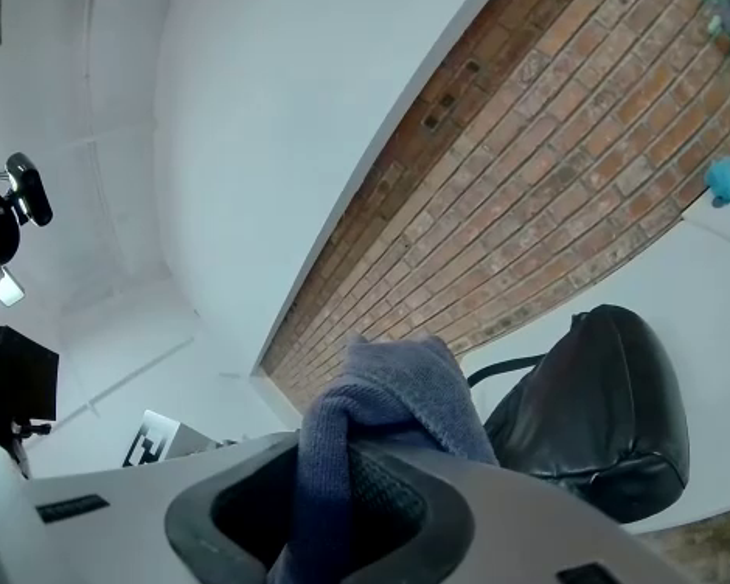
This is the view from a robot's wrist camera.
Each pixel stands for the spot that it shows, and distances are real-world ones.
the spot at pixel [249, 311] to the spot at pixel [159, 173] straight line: 144 cm.
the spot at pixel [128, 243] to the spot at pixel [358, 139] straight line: 251 cm.
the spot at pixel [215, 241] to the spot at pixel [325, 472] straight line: 158 cm.
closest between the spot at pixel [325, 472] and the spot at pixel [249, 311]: The spot at pixel [325, 472].
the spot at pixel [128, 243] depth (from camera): 160 cm.
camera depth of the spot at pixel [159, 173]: 137 cm.
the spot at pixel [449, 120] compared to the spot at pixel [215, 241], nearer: The spot at pixel [449, 120].
